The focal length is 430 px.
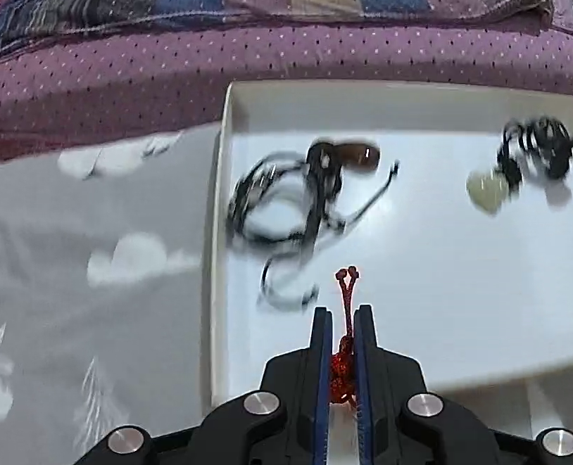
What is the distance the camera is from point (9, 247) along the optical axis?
284 millimetres

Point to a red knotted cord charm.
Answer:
[343,371]

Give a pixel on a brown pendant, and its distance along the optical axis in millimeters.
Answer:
[358,155], 317 millimeters

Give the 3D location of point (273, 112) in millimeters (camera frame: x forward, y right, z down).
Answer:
(340, -12, -96)

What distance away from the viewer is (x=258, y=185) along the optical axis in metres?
0.299

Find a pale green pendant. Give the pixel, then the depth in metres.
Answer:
(489,193), 0.301 metres

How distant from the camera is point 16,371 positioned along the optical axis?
23.6cm

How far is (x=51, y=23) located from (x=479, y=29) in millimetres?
1072

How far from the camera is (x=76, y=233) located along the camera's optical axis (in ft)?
0.954

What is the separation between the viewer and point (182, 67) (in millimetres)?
873

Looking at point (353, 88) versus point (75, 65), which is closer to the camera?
point (353, 88)

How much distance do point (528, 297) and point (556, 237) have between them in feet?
0.209

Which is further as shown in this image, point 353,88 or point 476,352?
point 353,88

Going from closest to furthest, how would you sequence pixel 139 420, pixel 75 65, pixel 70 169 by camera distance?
1. pixel 139 420
2. pixel 70 169
3. pixel 75 65

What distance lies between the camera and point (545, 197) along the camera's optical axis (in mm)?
308

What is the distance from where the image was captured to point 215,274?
0.804 feet

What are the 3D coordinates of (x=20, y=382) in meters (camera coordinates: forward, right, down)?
(0.232, -0.175, 0.097)

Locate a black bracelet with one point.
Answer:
(538,143)

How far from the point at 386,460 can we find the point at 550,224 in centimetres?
30.1

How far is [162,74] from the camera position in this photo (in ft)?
2.866

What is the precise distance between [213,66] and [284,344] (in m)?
0.768
